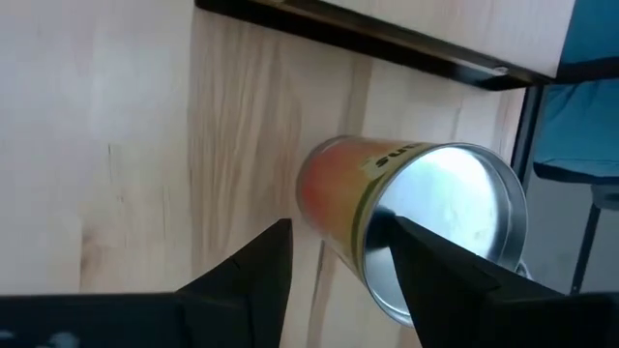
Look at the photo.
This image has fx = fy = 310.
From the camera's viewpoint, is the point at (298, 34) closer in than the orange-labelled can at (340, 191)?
No.
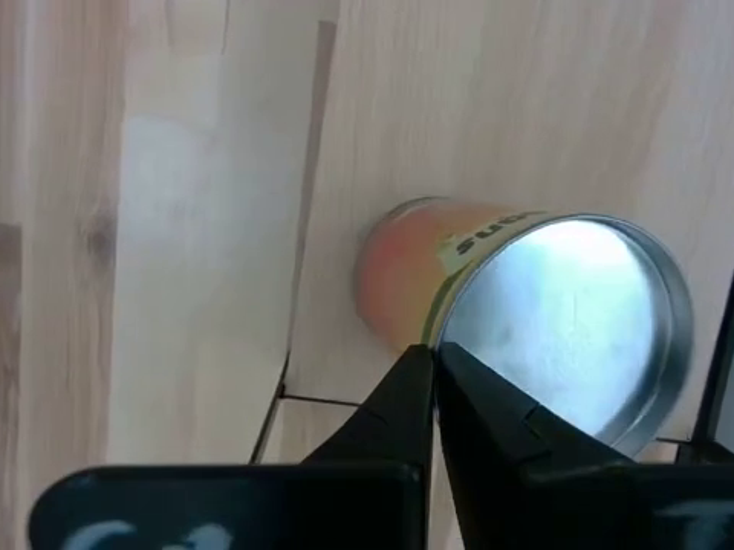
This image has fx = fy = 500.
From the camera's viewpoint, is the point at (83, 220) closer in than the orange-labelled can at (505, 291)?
No.
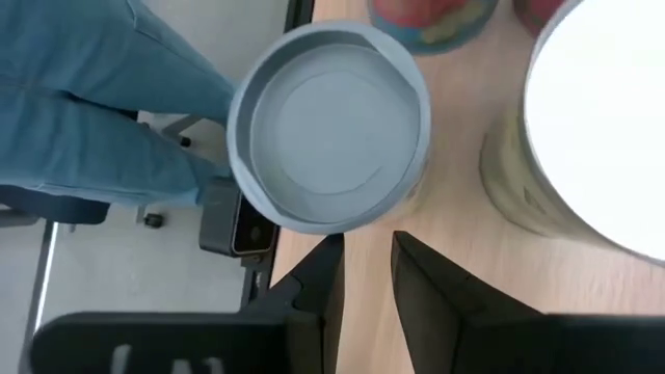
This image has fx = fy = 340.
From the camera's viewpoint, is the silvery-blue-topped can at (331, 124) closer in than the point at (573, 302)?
Yes.
